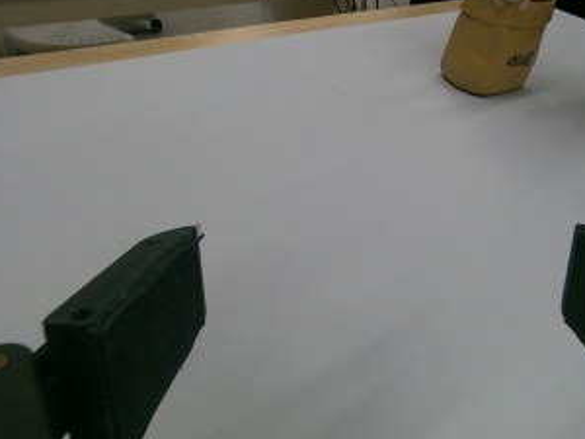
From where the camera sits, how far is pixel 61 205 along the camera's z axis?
0.814 ft

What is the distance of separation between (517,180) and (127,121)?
0.27 m

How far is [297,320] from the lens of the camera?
0.625 feet

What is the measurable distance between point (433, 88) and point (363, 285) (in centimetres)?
23.9

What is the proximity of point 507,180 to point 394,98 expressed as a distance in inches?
4.95

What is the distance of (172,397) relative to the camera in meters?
0.17

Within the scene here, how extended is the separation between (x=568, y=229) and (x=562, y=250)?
0.02 metres

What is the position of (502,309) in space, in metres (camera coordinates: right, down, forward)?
(0.101, 0.043, 0.193)

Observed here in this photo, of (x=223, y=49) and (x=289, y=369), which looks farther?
(x=223, y=49)

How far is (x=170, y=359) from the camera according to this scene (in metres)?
0.08

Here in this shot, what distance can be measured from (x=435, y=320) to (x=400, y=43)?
35.0 centimetres

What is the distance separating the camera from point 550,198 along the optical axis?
25.5 centimetres

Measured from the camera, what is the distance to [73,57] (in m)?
0.43

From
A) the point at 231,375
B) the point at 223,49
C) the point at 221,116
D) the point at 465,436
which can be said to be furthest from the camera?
the point at 223,49

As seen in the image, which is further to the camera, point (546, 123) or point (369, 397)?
point (546, 123)

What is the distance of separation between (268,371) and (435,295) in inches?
3.43

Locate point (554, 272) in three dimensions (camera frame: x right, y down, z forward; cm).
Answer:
(13.9, 2.8, 21.0)

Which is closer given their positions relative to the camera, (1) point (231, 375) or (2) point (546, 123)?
(1) point (231, 375)

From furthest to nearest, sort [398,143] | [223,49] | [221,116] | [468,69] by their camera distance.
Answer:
[223,49] > [468,69] > [221,116] > [398,143]

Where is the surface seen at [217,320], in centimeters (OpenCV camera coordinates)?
(-3.2, 4.5, 19.1)

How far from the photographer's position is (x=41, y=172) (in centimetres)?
27.0

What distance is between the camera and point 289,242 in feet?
0.74

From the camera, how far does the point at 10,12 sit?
3.926 ft
